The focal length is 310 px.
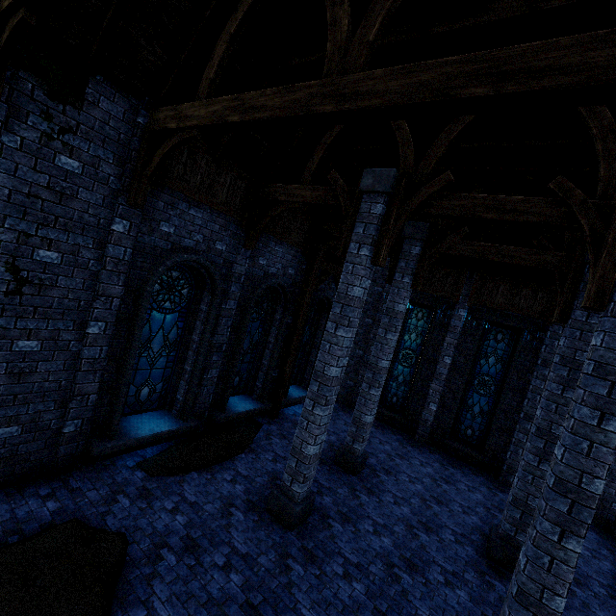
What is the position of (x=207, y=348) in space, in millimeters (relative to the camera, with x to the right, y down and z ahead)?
(-2646, 1076, 8102)

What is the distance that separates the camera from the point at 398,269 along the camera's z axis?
28.3 ft

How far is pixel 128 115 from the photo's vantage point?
17.5 feet

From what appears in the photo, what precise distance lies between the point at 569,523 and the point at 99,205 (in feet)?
27.9

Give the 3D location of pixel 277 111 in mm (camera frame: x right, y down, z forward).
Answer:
(-375, -2431, 3805)

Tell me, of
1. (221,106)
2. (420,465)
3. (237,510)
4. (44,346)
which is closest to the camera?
(221,106)

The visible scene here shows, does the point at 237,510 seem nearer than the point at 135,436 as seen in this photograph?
Yes

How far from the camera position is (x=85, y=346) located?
5664mm

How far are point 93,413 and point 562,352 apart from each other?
9837 mm

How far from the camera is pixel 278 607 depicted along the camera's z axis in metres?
4.60

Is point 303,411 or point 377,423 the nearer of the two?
point 303,411

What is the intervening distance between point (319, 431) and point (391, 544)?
2982 millimetres

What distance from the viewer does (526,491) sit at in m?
6.67

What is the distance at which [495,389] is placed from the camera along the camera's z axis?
38.0 ft

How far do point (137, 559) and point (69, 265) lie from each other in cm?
482

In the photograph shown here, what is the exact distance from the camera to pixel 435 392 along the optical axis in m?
12.2

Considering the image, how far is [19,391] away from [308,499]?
18.3 feet

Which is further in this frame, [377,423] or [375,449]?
[377,423]

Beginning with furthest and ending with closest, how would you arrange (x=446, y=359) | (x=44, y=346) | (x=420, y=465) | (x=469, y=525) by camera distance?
(x=446, y=359) > (x=420, y=465) > (x=469, y=525) > (x=44, y=346)

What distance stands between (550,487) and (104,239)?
26.2 ft

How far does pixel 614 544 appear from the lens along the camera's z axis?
29.3 feet

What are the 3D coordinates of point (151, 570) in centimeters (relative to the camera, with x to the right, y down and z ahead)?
(-235, 394, 462)

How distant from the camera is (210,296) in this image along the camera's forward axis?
7668 millimetres
